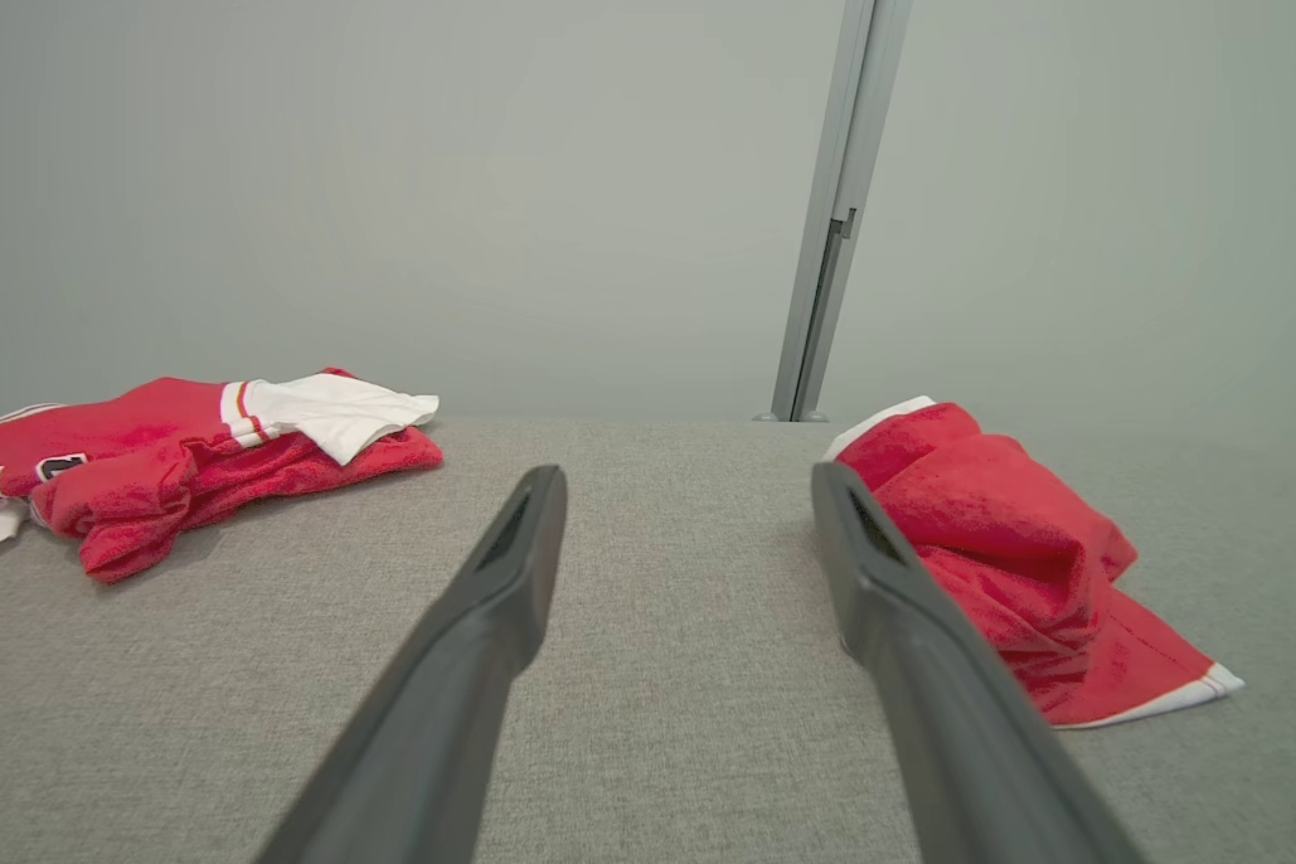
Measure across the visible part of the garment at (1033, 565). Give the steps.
Actual size: about 17.0 cm
Edge pixels: (898, 405), (1157, 712)
Size in the image = sqrt((1157 - 898)^2 + (712 - 405)^2) = 402 px
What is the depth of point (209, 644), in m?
0.241
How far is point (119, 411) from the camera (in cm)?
35.8
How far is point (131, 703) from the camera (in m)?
0.215
